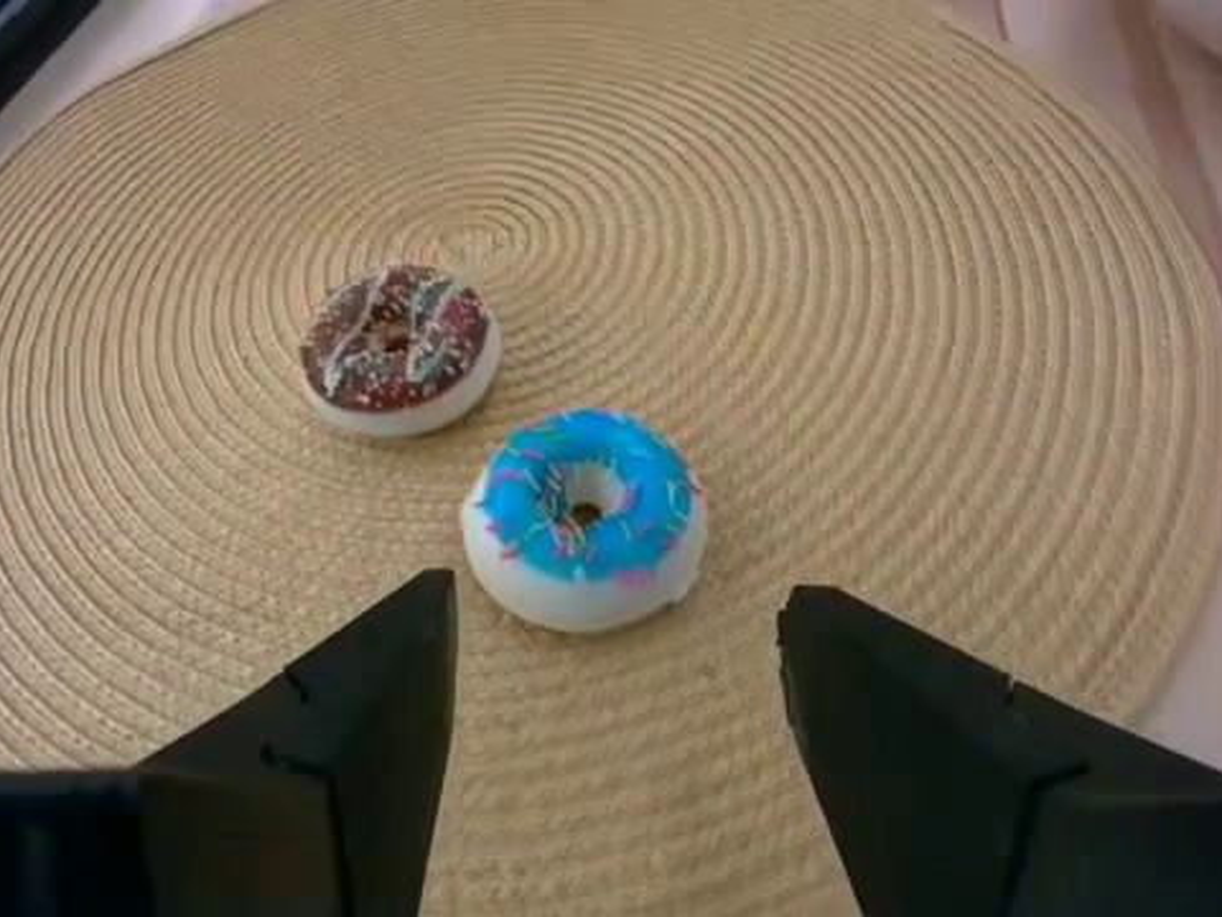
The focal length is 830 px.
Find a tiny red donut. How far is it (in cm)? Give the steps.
Pixel: (400, 345)
Opposite edges: (301, 350), (497, 350)
Size in the image = 497 − 301 = 196 px
Real size ≈ 4.7 cm
Distance from the camera = focal length × real size ÷ size in the image = 830 × 4.7 ÷ 196 = 19.9 cm
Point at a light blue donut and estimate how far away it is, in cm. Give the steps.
Pixel: (614, 548)
Opposite edges: (497, 454), (677, 537)
Size in the image = √((677 − 497)² + (537 − 454)²) = 198 px
Real size ≈ 4.2 cm
Distance from the camera = focal length × real size ÷ size in the image = 830 × 4.2 ÷ 198 = 17.6 cm
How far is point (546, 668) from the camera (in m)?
0.17
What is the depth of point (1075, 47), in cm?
26.5
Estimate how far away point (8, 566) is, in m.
0.19
